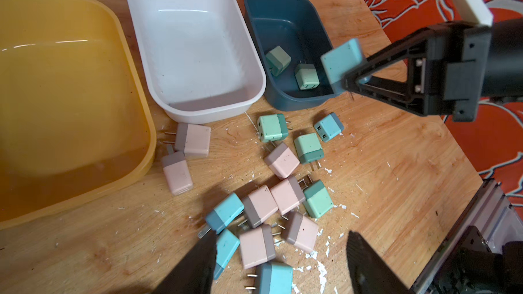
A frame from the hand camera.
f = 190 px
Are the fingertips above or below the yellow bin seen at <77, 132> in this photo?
In the photo, the fingertips are below the yellow bin seen at <77, 132>.

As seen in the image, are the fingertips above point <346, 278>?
Yes.

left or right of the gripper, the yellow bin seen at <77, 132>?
Pretty sure it's left.

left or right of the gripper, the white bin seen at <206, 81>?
Pretty sure it's left.

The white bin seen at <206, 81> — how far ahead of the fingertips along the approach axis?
27.8 centimeters in the pointing direction.

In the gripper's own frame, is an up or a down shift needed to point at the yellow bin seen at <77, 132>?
You'd move down.

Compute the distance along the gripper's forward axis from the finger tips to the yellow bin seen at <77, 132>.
Still 16.1 centimeters.

